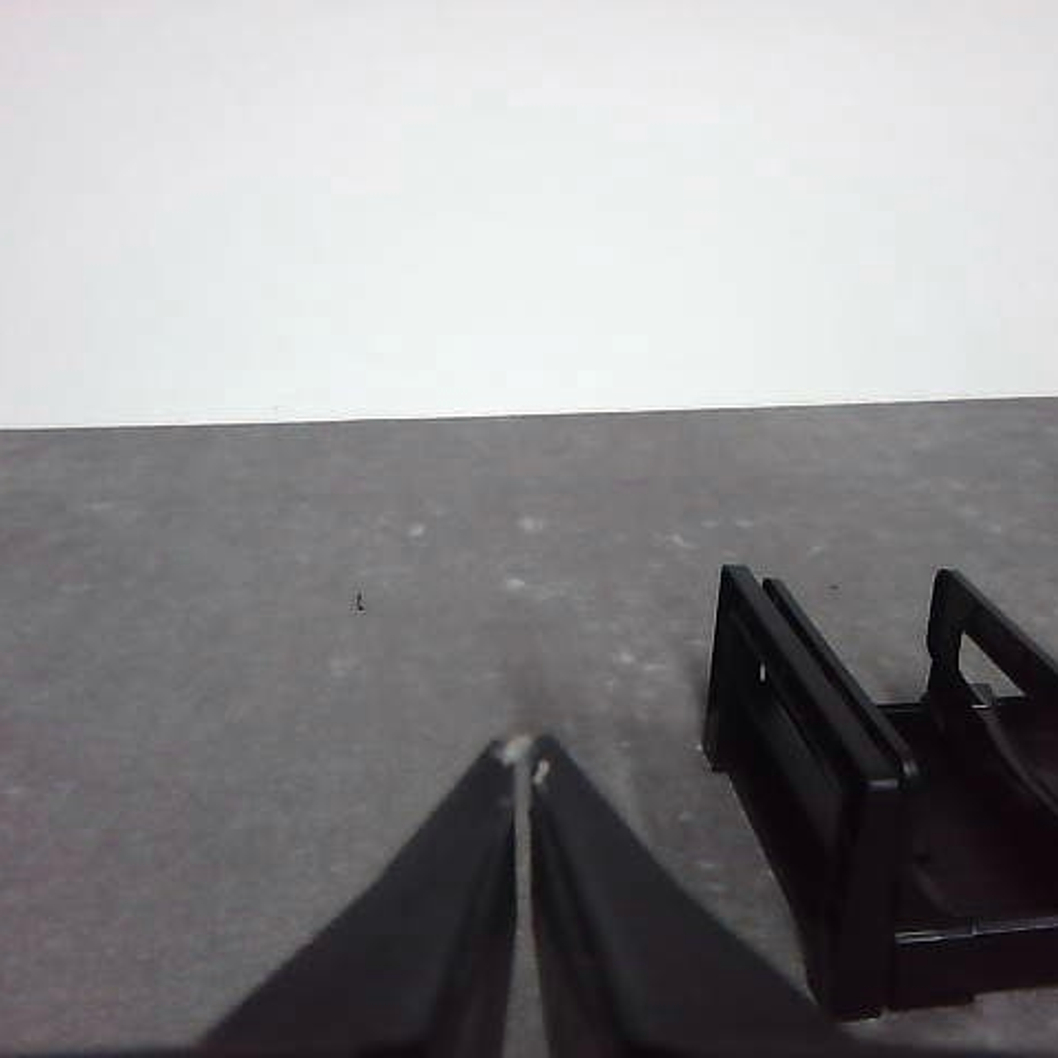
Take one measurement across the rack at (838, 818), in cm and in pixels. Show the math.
Actual size ≈ 13.4 cm
Opposite edges: (955, 571), (959, 999)
Size in pixels = √((959 − 955)² + (999 − 571)²) = 428 px
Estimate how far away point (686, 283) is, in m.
0.724
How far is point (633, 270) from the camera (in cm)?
71.7
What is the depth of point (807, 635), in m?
0.299
